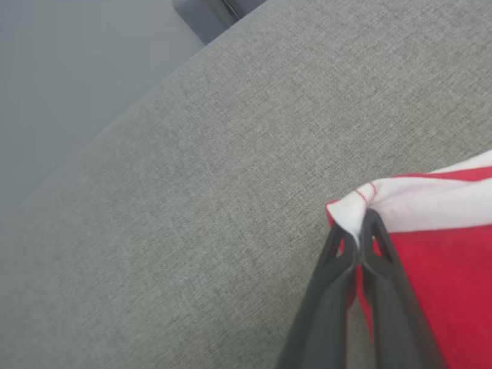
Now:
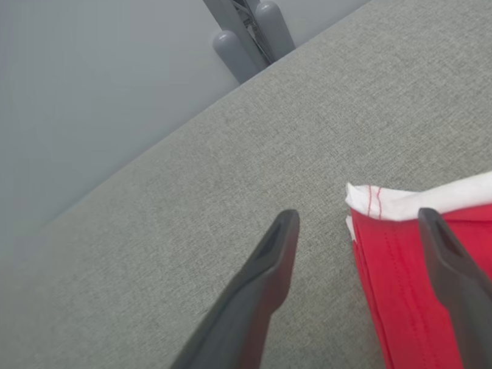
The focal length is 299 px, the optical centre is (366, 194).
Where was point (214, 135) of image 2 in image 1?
[171, 112]
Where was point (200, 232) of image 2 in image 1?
[162, 228]
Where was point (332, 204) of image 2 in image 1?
[315, 190]
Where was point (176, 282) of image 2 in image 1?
[140, 288]
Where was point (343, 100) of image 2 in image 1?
[321, 62]
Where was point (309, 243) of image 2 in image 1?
[290, 237]
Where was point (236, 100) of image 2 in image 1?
[195, 68]
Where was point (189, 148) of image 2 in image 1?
[143, 128]
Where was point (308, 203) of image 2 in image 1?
[286, 189]
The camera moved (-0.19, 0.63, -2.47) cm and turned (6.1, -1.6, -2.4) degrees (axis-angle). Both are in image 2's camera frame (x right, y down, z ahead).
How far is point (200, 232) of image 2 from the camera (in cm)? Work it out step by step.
Match in image 1: (162, 228)
Lens distortion: small
Corrected for the turn = (162, 228) rotated by (-6.1, 1.6, 2.4) degrees = (169, 251)
Shift in x = 169 - 200 = -31 px
Pixels from centre = 169 - 366 = -197 px
Depth = (focal length * move right - pixels from centre * move ahead) / shift = (299 * (-0.19) - (-197) * (-2.47)) / (-31) = (-56.81 - 486.59) / (-31) = -543.4 / (-31) = 17.5 cm
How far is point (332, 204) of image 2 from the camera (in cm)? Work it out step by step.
Match in image 1: (315, 190)
Lens distortion: small
Corrected for the turn = (315, 190) rotated by (-6.1, 1.6, 2.4) degrees = (323, 220)
Shift in y = 220 - 204 = 16 px
Pixels from centre = 220 - 194 = 26 px
Depth = (focal length * move down - pixels from centre * move ahead) / shift = (299 * 0.63 - 26 * (-2.47)) / 16 = (188.37 - (-64.22)) / 16 = 252.59 / 16 = 15.8 cm
